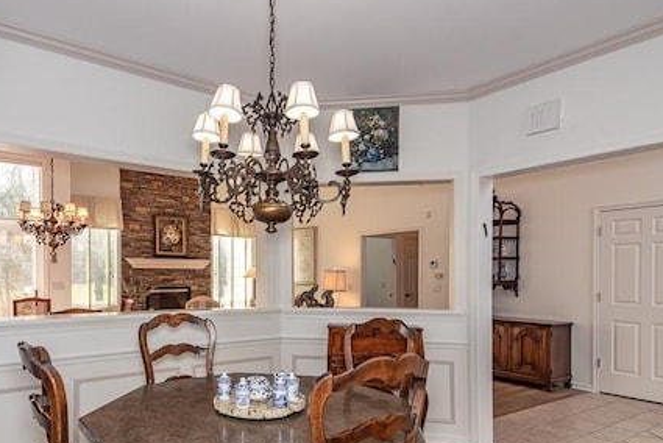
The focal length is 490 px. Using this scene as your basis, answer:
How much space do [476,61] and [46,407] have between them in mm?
3141

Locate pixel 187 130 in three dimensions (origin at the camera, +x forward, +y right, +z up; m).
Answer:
(3.53, -1.05, 0.66)

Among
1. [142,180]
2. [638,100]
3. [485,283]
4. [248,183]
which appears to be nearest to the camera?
[248,183]

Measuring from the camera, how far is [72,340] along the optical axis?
2.81 m

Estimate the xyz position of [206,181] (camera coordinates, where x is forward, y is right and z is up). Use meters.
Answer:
(2.21, -0.57, 0.18)

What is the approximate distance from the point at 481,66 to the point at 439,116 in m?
0.56

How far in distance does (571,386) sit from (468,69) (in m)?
4.08

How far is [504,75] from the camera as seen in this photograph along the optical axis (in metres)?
3.63

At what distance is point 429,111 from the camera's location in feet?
13.1

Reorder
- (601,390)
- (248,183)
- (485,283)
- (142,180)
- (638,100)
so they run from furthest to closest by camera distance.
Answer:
(142,180) > (601,390) > (485,283) > (638,100) > (248,183)

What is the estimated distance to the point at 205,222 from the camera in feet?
27.8

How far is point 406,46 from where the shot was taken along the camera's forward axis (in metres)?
3.14

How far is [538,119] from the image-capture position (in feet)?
11.5

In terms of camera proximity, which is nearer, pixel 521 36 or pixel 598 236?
pixel 521 36

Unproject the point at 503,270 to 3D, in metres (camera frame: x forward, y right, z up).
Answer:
(6.43, 2.13, -0.64)

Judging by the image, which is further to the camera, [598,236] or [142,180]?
[142,180]

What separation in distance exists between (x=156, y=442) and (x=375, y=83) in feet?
9.48

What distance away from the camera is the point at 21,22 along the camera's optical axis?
8.65 feet

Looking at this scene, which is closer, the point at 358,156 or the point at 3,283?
the point at 358,156

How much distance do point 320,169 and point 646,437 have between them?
3369 mm

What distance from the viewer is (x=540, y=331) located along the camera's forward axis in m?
5.58

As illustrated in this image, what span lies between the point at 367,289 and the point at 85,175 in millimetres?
4708

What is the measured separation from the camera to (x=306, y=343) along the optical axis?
12.9 feet
